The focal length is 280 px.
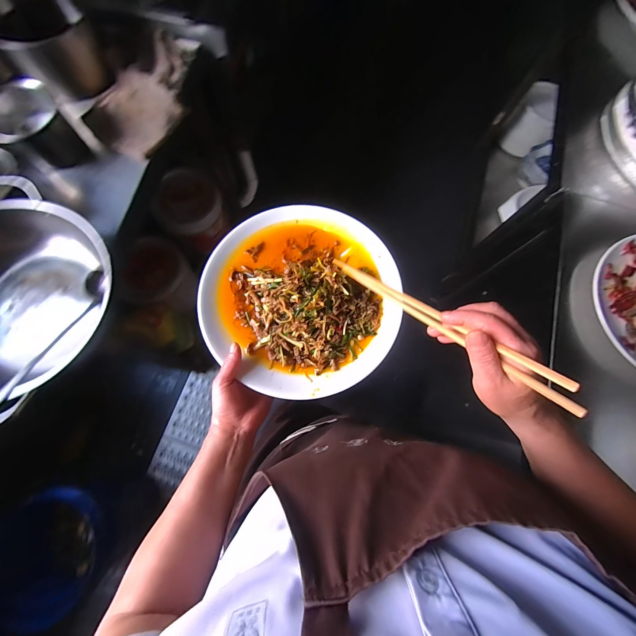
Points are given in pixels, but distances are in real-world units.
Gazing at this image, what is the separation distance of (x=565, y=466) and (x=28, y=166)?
3.371 ft

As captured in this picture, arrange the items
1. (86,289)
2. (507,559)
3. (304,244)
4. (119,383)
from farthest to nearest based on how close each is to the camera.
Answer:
(119,383) → (86,289) → (304,244) → (507,559)

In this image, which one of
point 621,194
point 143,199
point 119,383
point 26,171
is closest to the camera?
point 26,171

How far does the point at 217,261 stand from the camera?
0.44 metres

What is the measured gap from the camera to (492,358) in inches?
9.70

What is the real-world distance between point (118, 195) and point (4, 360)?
1.248ft

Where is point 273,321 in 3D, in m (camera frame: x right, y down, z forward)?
(-0.064, 0.005, 0.409)

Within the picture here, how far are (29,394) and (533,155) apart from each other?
1950 mm

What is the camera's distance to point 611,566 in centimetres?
23.1

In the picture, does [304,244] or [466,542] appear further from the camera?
[304,244]

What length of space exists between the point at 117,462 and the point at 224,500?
1108mm

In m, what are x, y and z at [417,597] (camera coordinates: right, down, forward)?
(0.052, 0.145, 0.147)

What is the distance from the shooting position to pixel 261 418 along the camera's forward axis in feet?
1.28

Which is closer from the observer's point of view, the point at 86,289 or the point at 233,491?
the point at 233,491

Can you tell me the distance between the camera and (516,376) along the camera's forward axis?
0.804 ft

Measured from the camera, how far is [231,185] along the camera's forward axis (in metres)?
1.23

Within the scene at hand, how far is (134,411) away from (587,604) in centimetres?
140.2

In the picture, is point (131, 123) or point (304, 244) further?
point (131, 123)

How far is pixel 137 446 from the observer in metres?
1.18

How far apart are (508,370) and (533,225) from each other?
70.2cm

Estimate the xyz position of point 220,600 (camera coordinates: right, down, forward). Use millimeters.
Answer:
(-56, 161, 162)

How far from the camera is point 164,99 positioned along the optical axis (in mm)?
654

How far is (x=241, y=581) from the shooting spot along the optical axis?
16.6 cm
